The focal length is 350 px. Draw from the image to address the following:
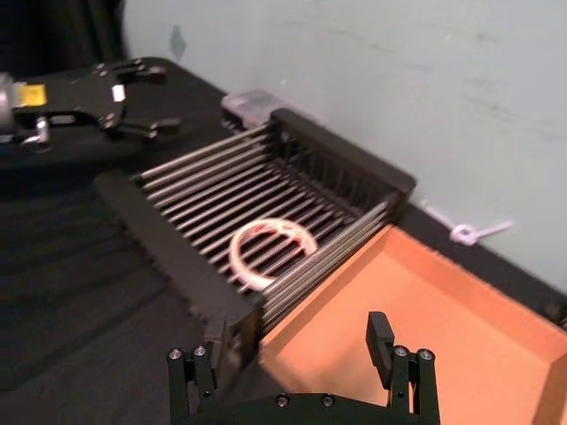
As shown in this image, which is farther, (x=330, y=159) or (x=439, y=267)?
(x=330, y=159)

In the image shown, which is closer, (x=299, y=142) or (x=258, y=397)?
(x=258, y=397)

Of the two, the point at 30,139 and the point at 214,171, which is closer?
the point at 30,139

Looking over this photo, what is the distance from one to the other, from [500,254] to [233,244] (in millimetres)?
321

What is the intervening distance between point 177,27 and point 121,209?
1.923 ft

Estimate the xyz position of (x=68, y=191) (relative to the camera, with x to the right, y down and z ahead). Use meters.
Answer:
(-0.283, -0.034, 0.451)

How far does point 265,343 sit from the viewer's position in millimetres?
278

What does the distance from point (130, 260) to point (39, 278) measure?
0.087 m

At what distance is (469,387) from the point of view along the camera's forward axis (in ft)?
0.991

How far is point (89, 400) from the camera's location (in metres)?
0.272

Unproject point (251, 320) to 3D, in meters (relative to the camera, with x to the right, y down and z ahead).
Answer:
(-0.025, 0.074, 0.253)

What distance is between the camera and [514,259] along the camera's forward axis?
410mm

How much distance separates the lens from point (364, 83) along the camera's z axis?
1.510ft

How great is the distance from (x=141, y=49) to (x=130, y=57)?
89 mm

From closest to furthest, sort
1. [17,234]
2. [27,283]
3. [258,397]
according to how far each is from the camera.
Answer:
[258,397], [27,283], [17,234]

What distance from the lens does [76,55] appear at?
0.863m

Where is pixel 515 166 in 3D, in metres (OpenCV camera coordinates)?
(0.243, -0.054, 0.365)

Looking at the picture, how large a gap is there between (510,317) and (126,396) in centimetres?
35.2

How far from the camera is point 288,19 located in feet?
1.670

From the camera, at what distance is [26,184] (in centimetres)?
45.6

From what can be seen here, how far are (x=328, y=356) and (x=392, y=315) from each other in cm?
8.3

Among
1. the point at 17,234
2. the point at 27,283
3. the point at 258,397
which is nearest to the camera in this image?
the point at 258,397

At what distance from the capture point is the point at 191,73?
770 mm
